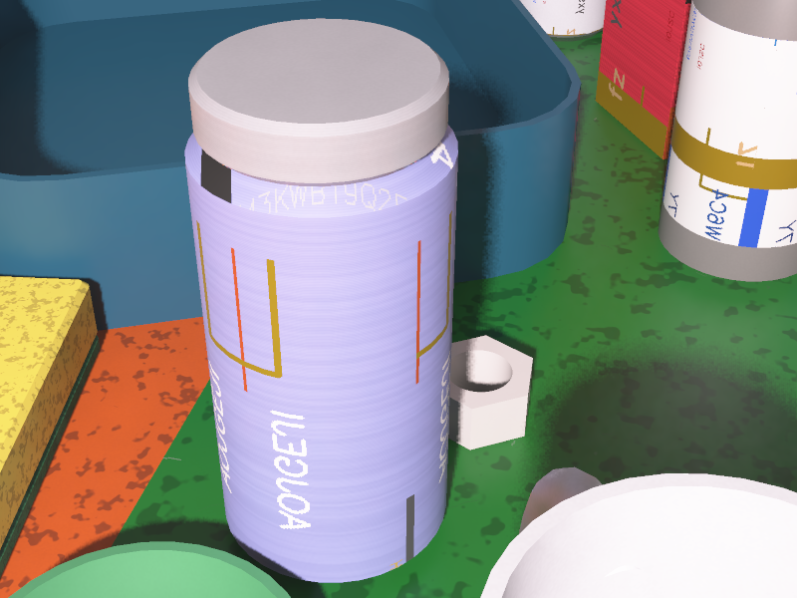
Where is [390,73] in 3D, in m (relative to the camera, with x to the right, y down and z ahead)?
(-0.002, -0.050, 0.270)

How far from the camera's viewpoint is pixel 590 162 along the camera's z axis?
523mm

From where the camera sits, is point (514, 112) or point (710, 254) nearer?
point (710, 254)

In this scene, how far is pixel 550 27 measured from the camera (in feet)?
2.027

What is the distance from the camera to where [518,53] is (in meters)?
0.512

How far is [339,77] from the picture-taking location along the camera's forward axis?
10.57 inches

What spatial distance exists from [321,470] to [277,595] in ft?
0.114

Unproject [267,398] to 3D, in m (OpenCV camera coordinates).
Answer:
(-0.031, 0.024, 0.292)

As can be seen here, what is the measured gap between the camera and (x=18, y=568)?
33.8 centimetres

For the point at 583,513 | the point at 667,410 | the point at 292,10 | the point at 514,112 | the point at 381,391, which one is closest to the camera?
the point at 583,513

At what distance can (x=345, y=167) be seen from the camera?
255mm

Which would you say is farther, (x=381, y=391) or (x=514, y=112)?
(x=514, y=112)

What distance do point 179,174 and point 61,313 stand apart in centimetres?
5.9

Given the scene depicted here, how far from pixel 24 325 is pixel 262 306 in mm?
137

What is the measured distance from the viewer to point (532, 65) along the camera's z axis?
1.626 ft

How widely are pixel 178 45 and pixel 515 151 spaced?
0.835 feet

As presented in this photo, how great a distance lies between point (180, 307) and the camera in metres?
0.428
